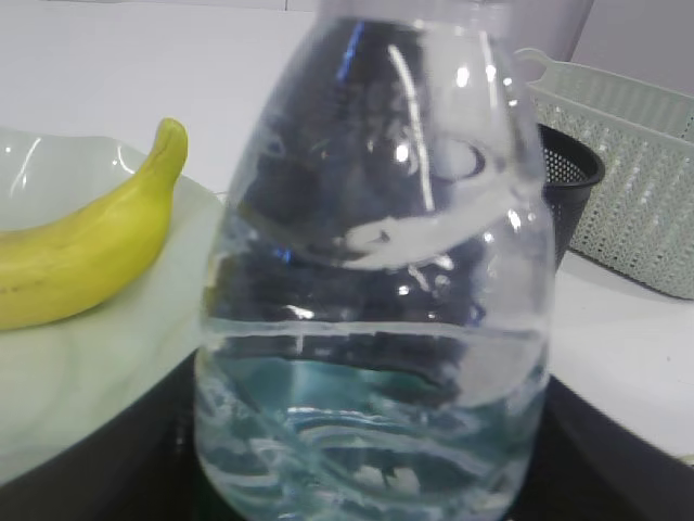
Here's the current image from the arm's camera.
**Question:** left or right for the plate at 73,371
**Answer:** I'm going with left.

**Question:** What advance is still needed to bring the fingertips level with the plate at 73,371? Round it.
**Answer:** About 7 cm.

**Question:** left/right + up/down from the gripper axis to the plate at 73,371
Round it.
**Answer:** Move 11 cm left and 5 cm down.

